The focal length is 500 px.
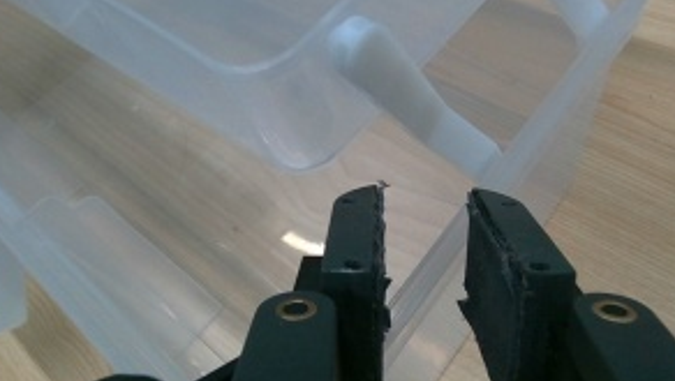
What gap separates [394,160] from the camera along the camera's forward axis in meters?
0.25

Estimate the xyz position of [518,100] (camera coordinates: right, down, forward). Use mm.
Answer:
(94, -46, 252)

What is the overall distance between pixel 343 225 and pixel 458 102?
191 millimetres

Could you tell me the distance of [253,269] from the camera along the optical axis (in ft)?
0.76

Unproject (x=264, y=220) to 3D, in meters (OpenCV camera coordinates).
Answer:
(-0.034, 0.015, 0.246)

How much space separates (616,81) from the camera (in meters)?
0.24

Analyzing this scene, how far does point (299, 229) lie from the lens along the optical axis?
238mm

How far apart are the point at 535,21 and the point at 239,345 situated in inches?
9.26

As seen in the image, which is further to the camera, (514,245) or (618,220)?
(618,220)

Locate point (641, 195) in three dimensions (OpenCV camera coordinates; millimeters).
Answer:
(133, 2, 208)

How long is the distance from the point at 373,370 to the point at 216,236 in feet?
0.60

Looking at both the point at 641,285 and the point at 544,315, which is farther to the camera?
the point at 641,285

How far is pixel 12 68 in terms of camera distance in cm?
37.0

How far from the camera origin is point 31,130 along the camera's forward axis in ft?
1.07

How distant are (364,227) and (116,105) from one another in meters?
0.28

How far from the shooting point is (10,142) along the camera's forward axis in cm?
32.4

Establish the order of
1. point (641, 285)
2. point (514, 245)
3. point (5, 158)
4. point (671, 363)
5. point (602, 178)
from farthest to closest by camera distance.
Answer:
point (5, 158) → point (602, 178) → point (641, 285) → point (514, 245) → point (671, 363)

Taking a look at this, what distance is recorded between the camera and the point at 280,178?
0.844ft

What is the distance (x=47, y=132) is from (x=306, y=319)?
1.014 feet

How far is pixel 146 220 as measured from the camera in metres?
0.26

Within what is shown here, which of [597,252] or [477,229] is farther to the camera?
[597,252]

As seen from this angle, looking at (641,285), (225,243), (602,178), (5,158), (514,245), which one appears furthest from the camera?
(5,158)

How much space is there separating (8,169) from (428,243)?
251mm
